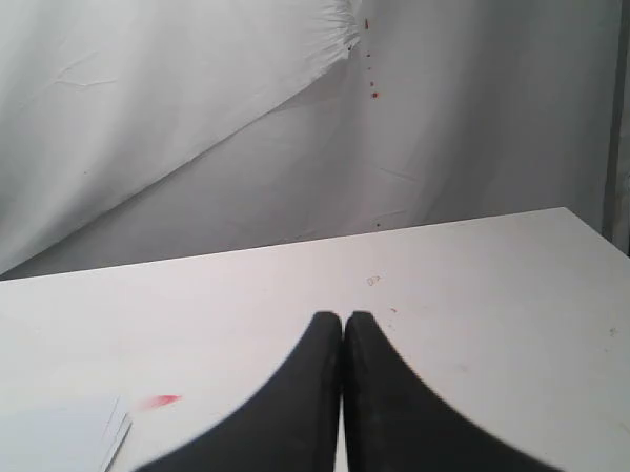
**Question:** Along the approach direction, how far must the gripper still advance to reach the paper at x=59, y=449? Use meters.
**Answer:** about 0.218 meters

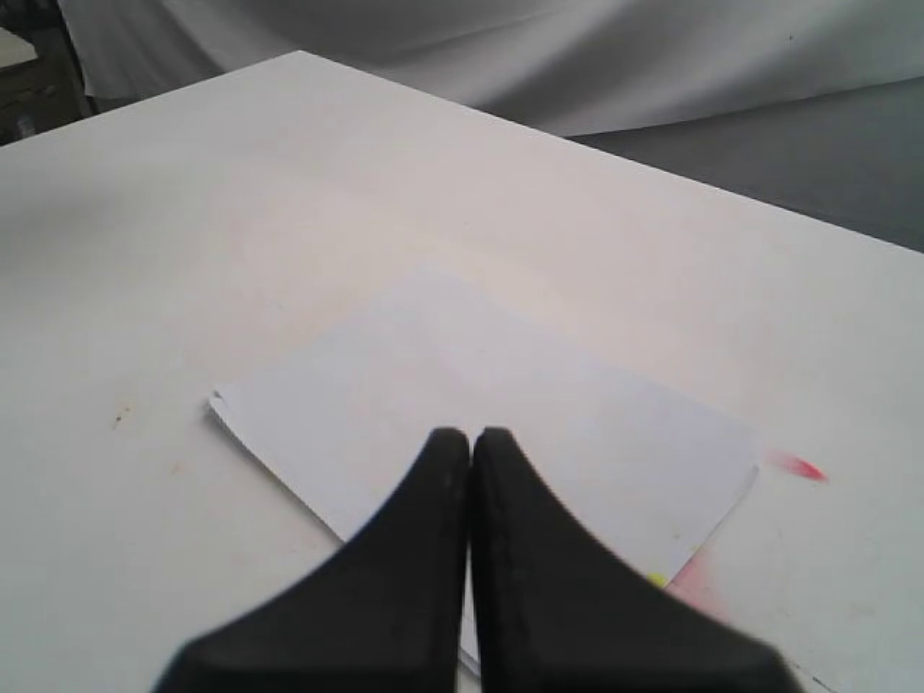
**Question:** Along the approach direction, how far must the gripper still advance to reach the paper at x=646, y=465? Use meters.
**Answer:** about 0.280 meters

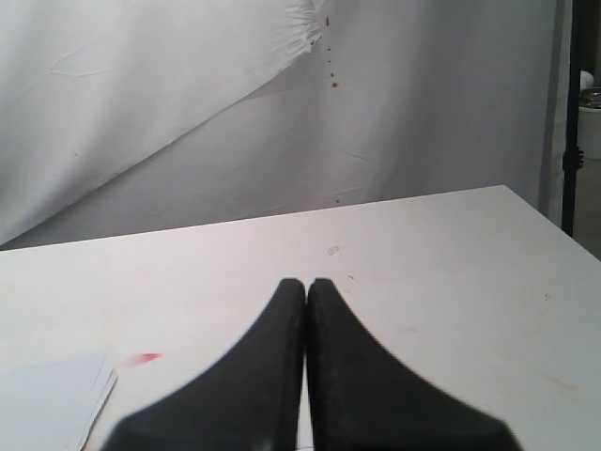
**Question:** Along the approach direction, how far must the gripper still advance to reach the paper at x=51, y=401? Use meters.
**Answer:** about 0.218 meters

